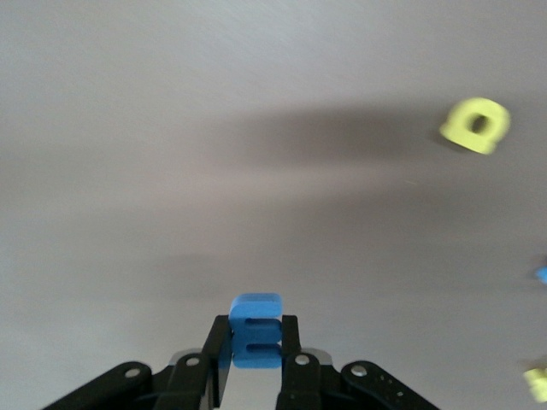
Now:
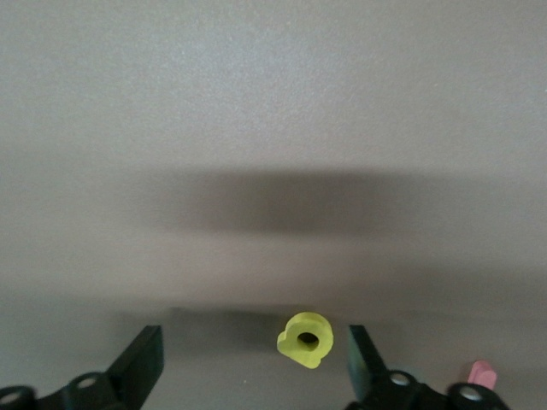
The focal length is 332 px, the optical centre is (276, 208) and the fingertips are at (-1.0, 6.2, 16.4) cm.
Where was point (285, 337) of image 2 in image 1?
[455, 124]
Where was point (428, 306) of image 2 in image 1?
out of view
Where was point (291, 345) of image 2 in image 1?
[461, 131]
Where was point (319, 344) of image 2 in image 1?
[493, 127]
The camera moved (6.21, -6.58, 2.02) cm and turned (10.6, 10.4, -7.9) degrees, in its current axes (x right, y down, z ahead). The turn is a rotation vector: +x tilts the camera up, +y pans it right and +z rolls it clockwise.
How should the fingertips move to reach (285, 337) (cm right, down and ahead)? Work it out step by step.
Match in image 1: (455, 124)
Lens distortion: small
Corrected for the turn = (455, 124) rotated by (-10.6, -10.4, 7.9) degrees = (385, 210)
Shift in y = 210 - 337 = -127 px
Pixels from centre = 210 - 208 = 2 px
Depth = (focal length * move down - pixels from centre * move ahead) / shift = (332 * (-6.58) - 2 * 2.02) / (-127) = (-2184.56 - 4.04) / (-127) = -2188.6 / (-127) = 17.2 cm
Right of the camera = (x - centre x) * depth / focal length = (285 - 276) * 17.2 / 332 = 0.5 cm
Down from the camera = (y - centre y) * depth / focal length = (337 - 208) * 17.2 / 332 = 6.7 cm
Offset = (right, down, depth) - fingertips = (0.5, 6.7, 17.2) - (-1.0, 6.2, 16.4) = (1.5, 0.5, 0.8) cm
Is that point where the fingertips would close? maybe
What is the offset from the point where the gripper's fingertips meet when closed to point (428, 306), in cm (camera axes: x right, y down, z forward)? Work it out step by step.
Match in image 1: out of view, so can't triangulate
Estimated depth ≈ 16.9 cm
Right of the camera = (x - centre x) * depth / focal length = (428 - 276) * 16.9 / 332 = 7.7 cm
Down from the camera = (y - centre y) * depth / focal length = (306 - 208) * 16.9 / 332 = 5.0 cm
Offset = (right, down, depth) - fingertips = (7.7, 5.0, 16.9) - (-1.0, 6.2, 16.4) = (8.7, -1.2, 0.5) cm
Is that point where the fingertips would close? no
